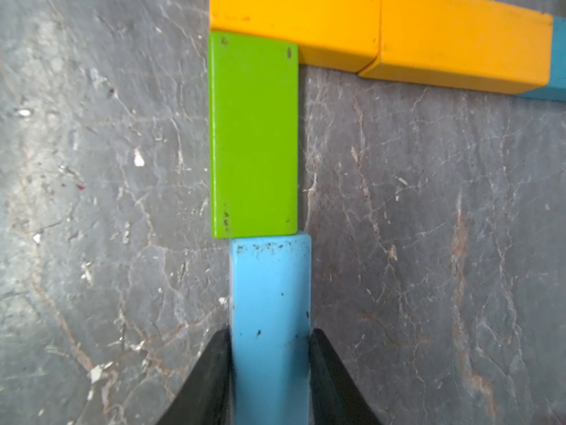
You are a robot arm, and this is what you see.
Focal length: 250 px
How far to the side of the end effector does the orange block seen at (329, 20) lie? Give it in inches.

Right by 0.8 in.

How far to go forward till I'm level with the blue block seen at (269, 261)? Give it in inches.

0.2 in.

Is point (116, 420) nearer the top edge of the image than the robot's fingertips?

No.

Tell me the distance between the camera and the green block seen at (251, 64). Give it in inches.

3.2 in.

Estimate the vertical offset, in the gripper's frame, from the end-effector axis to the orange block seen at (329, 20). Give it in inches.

Up by 4.0 in.

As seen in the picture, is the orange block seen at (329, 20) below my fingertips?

No.

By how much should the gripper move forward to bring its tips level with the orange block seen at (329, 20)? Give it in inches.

1.7 in.

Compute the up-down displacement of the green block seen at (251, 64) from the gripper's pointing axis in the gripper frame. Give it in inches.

Up by 3.5 in.

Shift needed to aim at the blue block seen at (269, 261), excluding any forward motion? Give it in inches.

Left by 0.0 in, up by 1.4 in.

